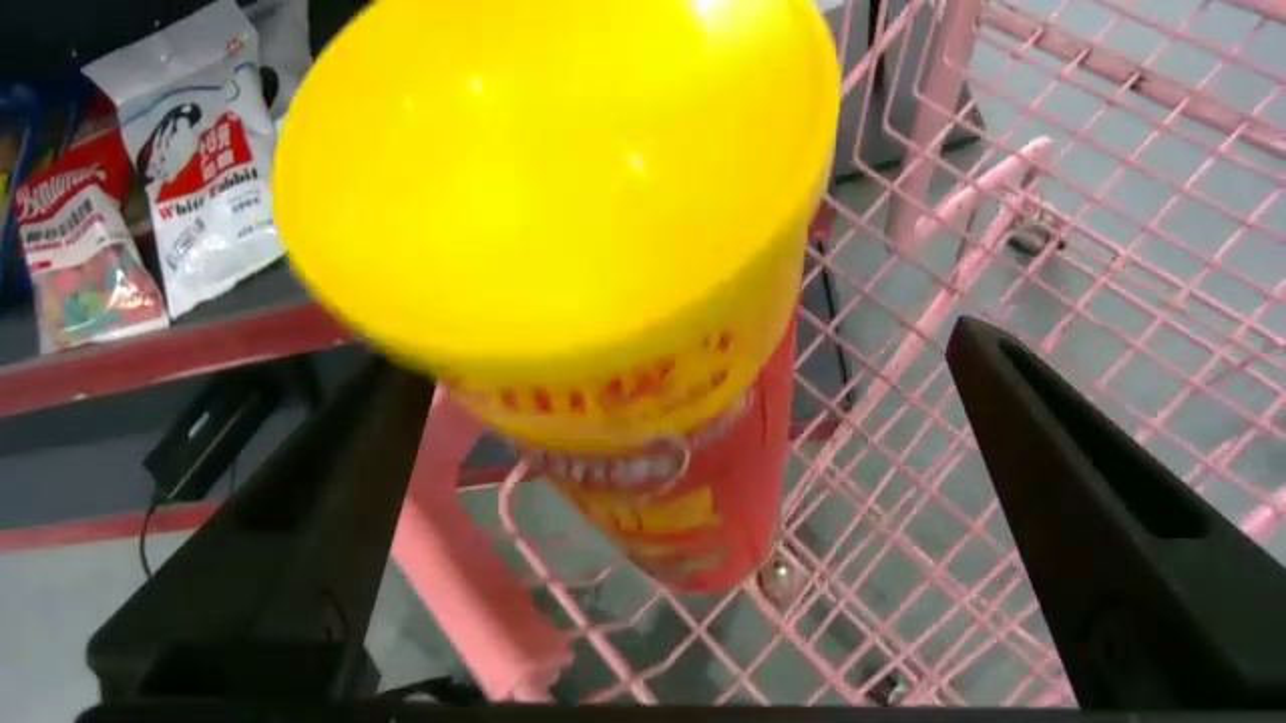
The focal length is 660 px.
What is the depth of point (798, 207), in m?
0.066
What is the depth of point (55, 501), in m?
1.018
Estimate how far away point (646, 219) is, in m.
0.067
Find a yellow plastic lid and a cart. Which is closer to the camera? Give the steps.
Yellow plastic lid: at (555, 153), depth ≈ 7.1 cm
Cart: at (899, 575), depth ≈ 75.5 cm
Depths: 7.1 < 75.5
Closer to the camera: yellow plastic lid
